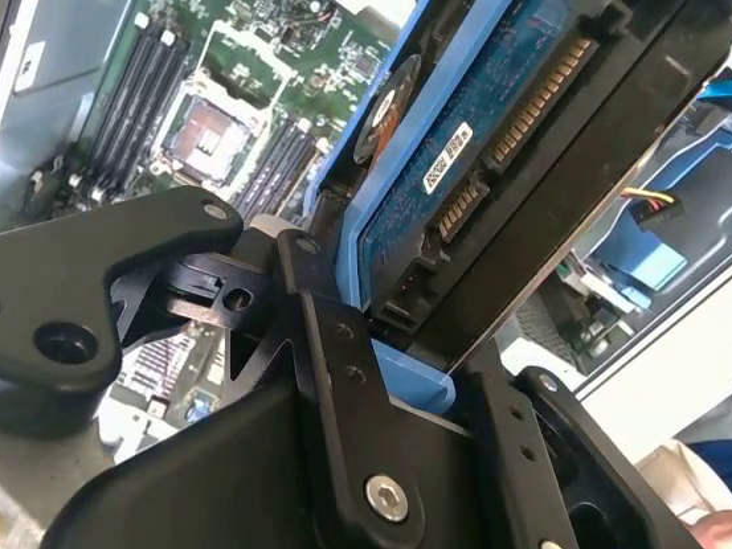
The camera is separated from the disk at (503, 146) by 95 millimetres.
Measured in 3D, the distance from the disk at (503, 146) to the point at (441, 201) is 16 millimetres.
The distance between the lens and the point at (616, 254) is 351 millimetres.
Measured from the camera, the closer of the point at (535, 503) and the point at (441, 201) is the point at (535, 503).
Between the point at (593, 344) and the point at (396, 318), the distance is 310 millimetres.
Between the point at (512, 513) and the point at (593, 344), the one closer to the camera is the point at (512, 513).
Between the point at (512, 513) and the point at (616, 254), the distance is 314 millimetres.
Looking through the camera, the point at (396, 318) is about 110 millimetres away.
